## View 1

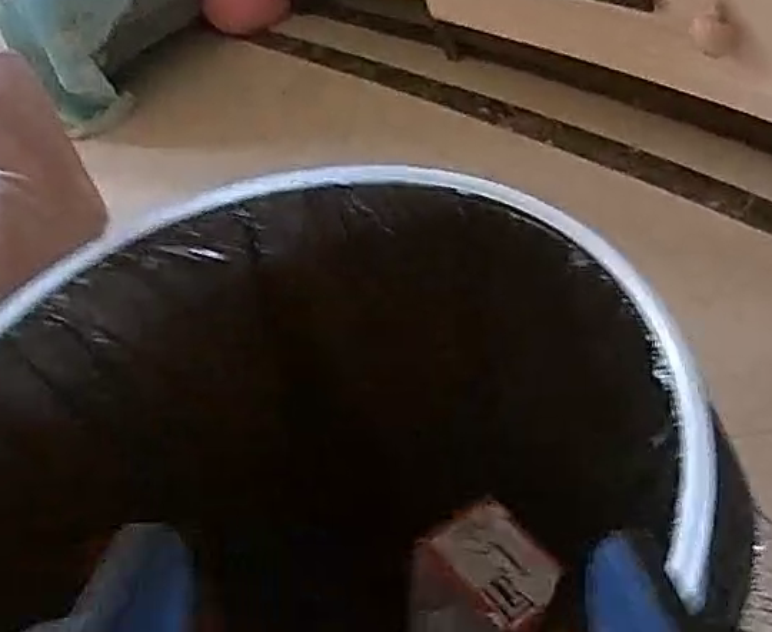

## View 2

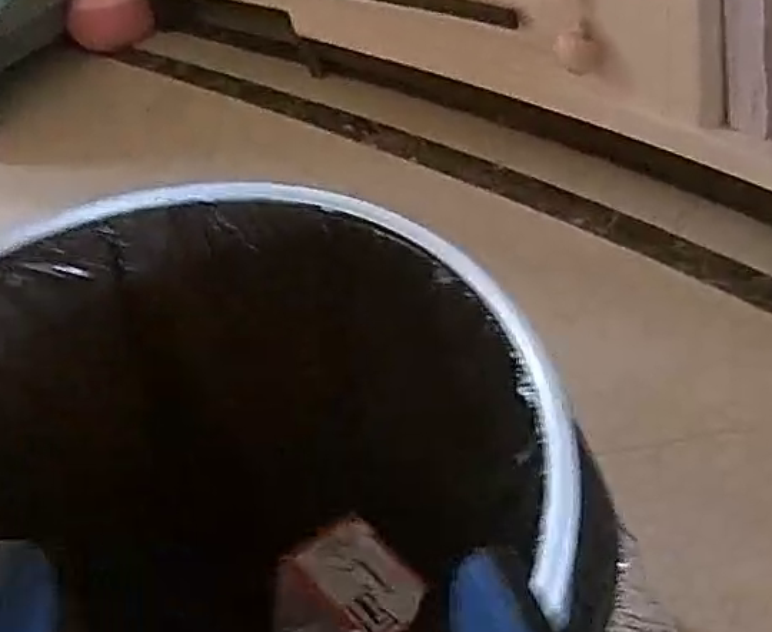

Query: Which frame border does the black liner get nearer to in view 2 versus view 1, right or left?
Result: Left
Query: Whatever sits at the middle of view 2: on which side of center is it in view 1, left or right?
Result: Right
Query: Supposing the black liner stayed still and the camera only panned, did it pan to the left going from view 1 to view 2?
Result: No
